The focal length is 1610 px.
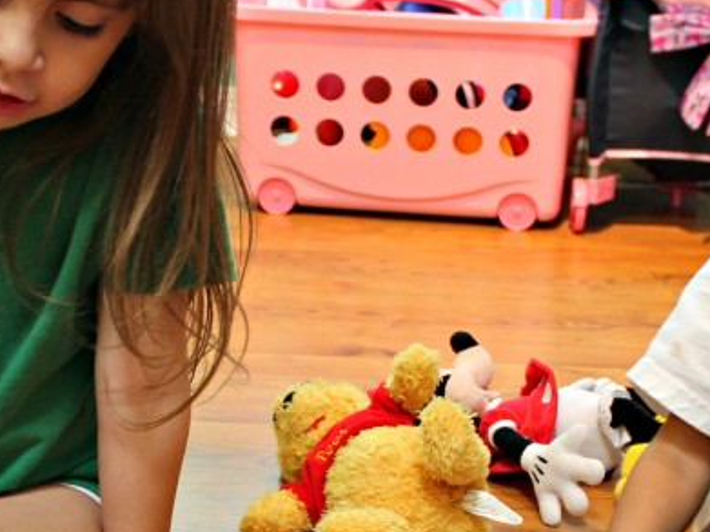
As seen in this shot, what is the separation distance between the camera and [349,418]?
1.27 metres

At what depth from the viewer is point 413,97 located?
7.34 ft

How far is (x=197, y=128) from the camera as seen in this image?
94cm

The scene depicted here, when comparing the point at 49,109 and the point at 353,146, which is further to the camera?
the point at 353,146

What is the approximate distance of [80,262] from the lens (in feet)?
3.27

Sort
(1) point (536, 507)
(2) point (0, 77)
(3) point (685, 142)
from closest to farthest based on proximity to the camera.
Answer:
(2) point (0, 77) < (1) point (536, 507) < (3) point (685, 142)

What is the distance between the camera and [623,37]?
7.06ft

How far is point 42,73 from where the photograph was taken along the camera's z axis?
87 cm

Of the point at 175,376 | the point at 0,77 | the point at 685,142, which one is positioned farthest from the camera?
the point at 685,142

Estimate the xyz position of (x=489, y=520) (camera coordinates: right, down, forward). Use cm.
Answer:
(11, 21, 129)

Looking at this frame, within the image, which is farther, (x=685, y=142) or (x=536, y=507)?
(x=685, y=142)

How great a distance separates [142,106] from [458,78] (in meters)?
1.27

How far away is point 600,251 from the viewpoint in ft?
7.03

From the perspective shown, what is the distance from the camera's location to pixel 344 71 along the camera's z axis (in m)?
2.21

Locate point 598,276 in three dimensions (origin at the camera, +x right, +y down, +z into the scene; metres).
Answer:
(0.30, 0.01, 2.02)

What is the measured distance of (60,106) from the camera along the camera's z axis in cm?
91

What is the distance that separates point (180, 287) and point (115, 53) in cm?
15

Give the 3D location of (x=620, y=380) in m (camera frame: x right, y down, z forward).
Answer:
(0.27, 0.11, 1.61)

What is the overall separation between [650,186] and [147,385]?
1.63 metres

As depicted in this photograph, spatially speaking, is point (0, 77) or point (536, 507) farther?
point (536, 507)

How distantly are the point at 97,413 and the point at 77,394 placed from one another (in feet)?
0.06

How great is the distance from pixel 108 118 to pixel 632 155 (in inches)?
52.7

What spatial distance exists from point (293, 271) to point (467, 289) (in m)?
0.22
